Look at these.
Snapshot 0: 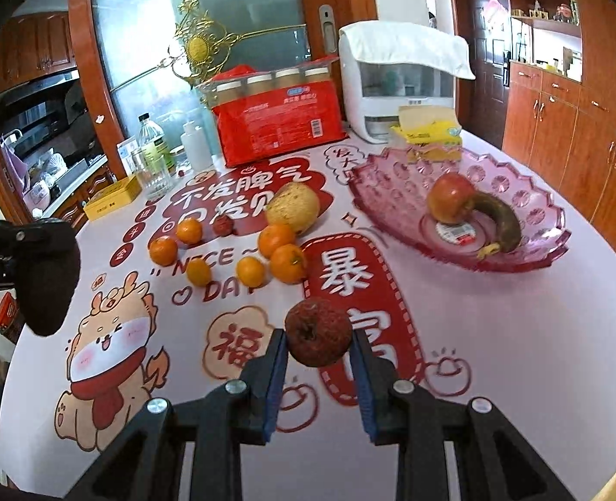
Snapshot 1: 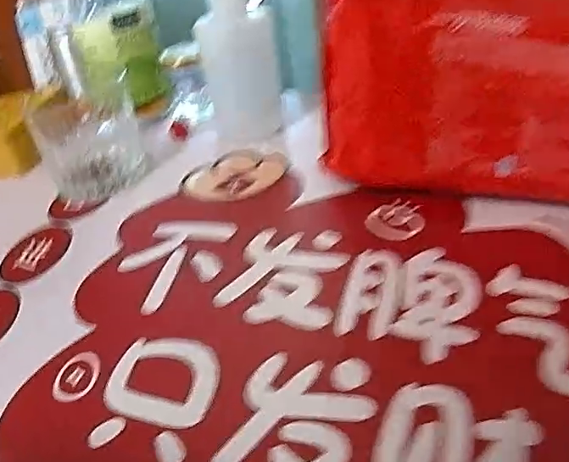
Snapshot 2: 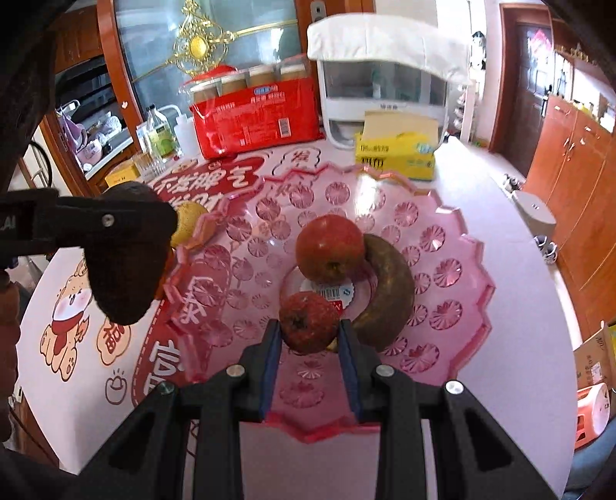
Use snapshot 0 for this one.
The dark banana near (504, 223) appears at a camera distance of 245 millimetres.
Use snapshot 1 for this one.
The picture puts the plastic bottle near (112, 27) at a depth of 419 millimetres.
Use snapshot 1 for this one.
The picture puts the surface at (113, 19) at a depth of 417 millimetres.
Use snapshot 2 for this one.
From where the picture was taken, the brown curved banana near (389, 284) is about 183 millimetres away.
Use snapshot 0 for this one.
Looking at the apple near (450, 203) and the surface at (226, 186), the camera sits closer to the apple near (450, 203).
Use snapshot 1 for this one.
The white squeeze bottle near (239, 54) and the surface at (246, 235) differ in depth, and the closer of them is the surface at (246, 235).
